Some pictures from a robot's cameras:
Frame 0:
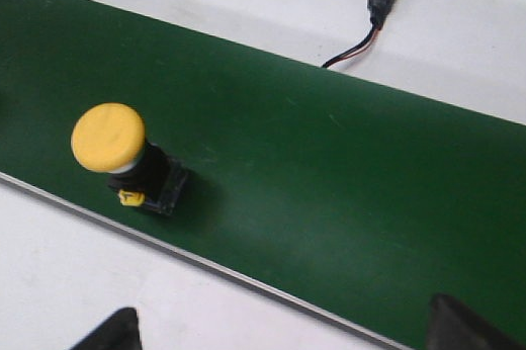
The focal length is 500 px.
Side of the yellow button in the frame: left.
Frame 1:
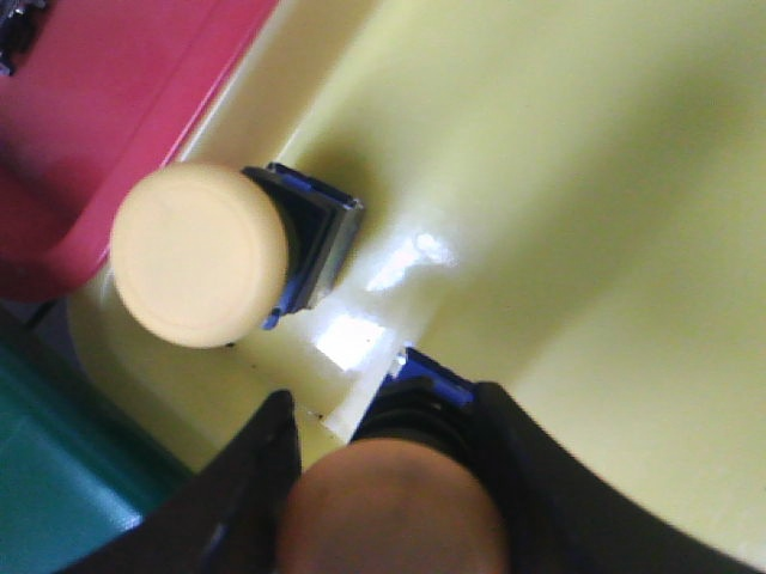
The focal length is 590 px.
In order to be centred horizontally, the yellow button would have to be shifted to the right.
